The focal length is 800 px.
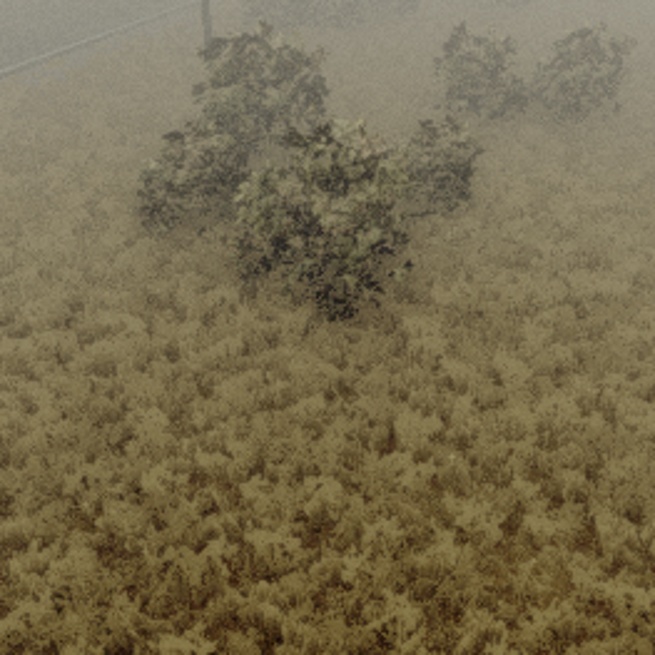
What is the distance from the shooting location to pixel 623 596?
8936 millimetres

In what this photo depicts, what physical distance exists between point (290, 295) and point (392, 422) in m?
3.42

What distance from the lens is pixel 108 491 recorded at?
10995mm

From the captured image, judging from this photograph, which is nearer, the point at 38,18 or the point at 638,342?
the point at 638,342

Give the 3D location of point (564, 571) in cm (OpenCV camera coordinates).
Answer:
(287, 294, 935)

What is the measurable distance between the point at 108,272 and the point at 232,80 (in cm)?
598

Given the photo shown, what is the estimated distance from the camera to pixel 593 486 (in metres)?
9.94

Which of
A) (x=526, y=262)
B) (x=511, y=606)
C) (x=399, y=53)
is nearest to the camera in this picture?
(x=511, y=606)

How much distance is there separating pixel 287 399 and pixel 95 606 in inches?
175

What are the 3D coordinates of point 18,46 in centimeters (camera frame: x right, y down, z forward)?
(-1039, -995, 3066)

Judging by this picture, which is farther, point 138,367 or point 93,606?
point 138,367

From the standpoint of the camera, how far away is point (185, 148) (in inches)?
645

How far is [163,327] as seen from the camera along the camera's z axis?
13.7 meters

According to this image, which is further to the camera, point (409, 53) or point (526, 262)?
point (409, 53)

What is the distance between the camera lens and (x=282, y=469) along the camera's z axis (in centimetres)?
1077

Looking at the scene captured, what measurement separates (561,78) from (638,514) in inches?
669

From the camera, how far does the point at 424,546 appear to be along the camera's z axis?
966 cm

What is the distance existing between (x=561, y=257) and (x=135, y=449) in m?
8.64

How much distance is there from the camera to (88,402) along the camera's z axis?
12.4m

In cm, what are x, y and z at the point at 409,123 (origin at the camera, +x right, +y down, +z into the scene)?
(251, -603, 2325)

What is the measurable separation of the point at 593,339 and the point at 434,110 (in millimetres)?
12280

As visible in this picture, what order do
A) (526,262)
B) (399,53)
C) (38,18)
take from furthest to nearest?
1. (38,18)
2. (399,53)
3. (526,262)

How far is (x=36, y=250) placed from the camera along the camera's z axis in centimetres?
1545
